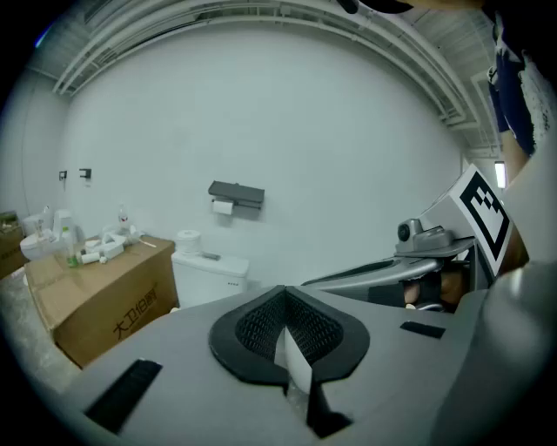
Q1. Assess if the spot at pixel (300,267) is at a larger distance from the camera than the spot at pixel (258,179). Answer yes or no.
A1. Yes.

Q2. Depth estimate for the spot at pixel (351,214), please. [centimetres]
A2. In this image, the depth of the spot at pixel (351,214) is roughly 80.9 centimeters.

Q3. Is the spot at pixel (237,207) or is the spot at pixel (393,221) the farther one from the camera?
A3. Of the spot at pixel (237,207) and the spot at pixel (393,221), the camera is farther from the spot at pixel (393,221).

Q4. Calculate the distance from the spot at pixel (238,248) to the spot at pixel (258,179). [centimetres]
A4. distance from the spot at pixel (238,248) to the spot at pixel (258,179) is roughly 43.4 centimeters

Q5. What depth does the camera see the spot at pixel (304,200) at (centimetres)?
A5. The spot at pixel (304,200) appears at a camera distance of 75.9 centimeters.

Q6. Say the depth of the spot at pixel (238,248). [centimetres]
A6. The depth at the spot at pixel (238,248) is 78.0 centimeters.

